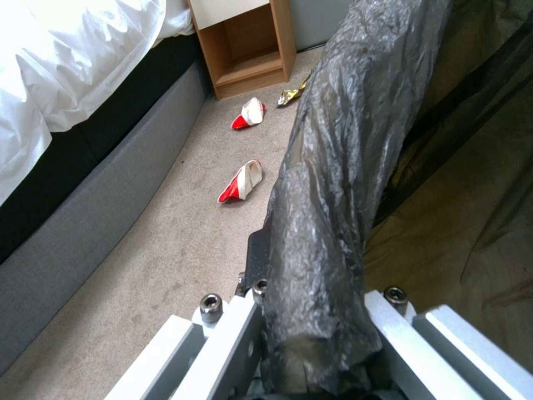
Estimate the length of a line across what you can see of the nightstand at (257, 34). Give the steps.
Real size ~ 41.6 cm
Edge pixels: (202, 49), (292, 26)
Size in pixels = sqrt((292 - 202)**2 + (49 - 26)**2) = 93 px
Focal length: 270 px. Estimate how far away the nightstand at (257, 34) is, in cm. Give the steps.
Depth = focal length * real size / size in pixels = 270 * 41.6 / 93 = 120.8 cm
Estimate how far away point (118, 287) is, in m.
0.672
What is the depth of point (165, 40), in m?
0.992
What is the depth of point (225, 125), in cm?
108.3
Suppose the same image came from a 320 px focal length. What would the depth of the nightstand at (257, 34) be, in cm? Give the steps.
Depth = focal length * real size / size in pixels = 320 * 41.6 / 93 = 143.1 cm
